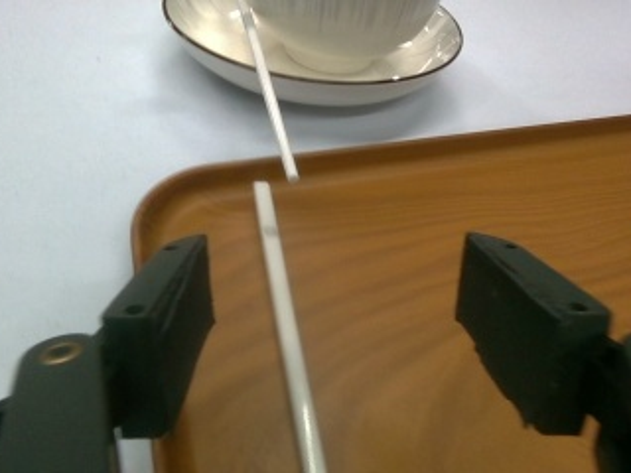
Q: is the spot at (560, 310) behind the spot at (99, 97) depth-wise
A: nope
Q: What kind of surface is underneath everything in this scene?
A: A plain white tabletop
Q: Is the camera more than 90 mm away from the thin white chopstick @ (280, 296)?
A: yep
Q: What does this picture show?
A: Two dark gripper fingers are held over a brown wood-grain tray with a thin white stick on it, while another thin white stick rests on a dark-rimmed saucer holding a pale ribbed bowl or cup.
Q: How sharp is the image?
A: It is somewhat soft and slightly blurry, with little fine detail.
